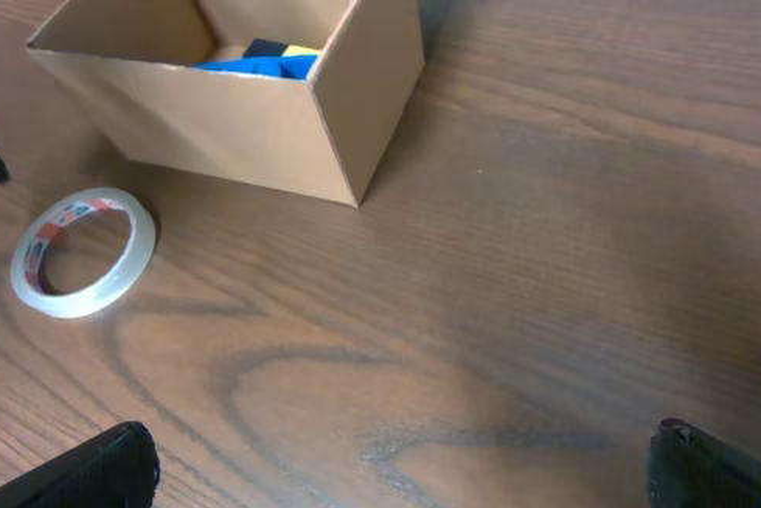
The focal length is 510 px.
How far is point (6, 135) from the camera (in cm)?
41.2
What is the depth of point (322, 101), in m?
0.25
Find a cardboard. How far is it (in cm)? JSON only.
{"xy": [286, 134], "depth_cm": 27.6}
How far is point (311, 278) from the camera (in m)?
0.30
